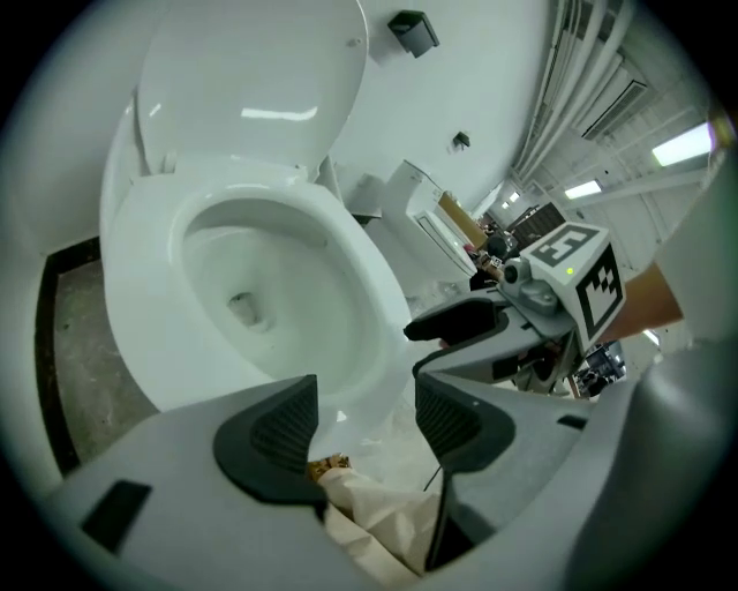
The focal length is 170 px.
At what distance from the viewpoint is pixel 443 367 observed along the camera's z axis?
11.6 cm

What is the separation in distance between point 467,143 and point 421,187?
95.1cm

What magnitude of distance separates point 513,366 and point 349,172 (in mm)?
1091

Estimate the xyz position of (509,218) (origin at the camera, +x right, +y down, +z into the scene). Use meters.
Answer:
(4.490, -2.438, 4.494)

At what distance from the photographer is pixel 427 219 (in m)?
0.855

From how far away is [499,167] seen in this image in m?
2.422

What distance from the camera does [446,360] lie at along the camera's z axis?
0.120 meters

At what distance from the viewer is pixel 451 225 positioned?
58.78 inches

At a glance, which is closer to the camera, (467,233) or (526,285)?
(526,285)

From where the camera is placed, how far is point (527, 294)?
129 millimetres

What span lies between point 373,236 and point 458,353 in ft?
3.576

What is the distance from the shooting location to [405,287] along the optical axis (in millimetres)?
1115

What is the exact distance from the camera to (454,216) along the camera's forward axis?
2.003m

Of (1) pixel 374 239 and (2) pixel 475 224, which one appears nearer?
(1) pixel 374 239

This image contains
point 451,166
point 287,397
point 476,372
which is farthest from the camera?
point 451,166

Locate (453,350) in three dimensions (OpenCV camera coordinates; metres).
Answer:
(0.066, 0.045, 0.126)

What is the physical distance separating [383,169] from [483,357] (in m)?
1.244
